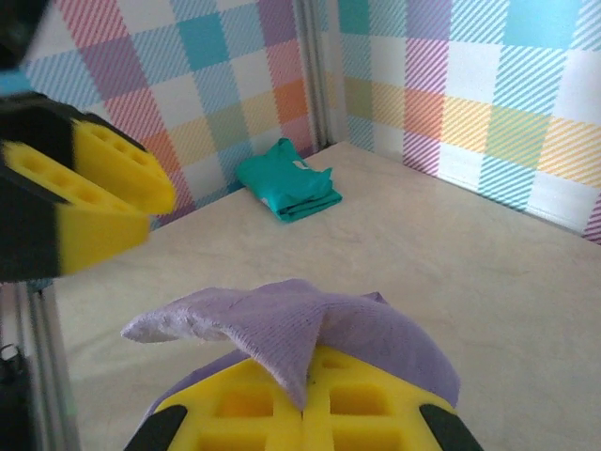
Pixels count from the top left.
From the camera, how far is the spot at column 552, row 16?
approximately 46.2 cm
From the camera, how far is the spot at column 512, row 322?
approximately 45.2 cm
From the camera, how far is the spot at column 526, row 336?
approximately 43.4 cm
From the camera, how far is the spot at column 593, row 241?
approximately 54.4 cm
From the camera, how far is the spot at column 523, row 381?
approximately 39.5 cm
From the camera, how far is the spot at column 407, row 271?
approximately 54.8 cm
